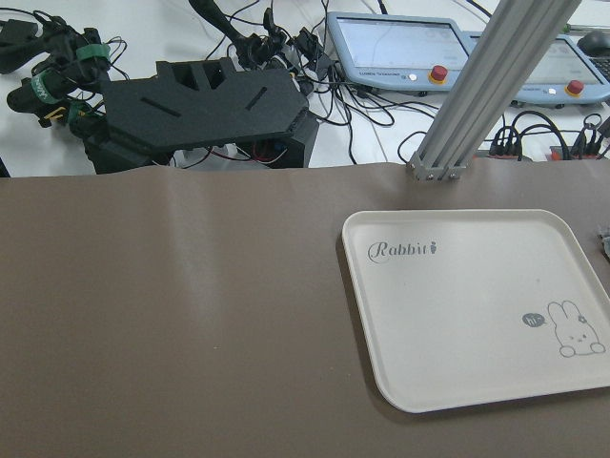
Quick one: depth of point (509, 410), in meters? Number only.
0.424

Range to point (144, 183), in meters? Number only.
0.487

I'd like to know the distance between point (342, 84) and point (144, 183). Report lengths in meters. Number only.
0.433

the depth at point (560, 214), in meters? Number only.
0.592

Quick one: point (347, 417) or point (342, 84), which is farther out from the camera?
point (342, 84)

Depth check: which is nearer the camera, point (458, 34) or point (195, 265)?
point (195, 265)

Give the 3D distance separating point (458, 34) and point (560, 214). Report lengths in meters. Number only.
0.535

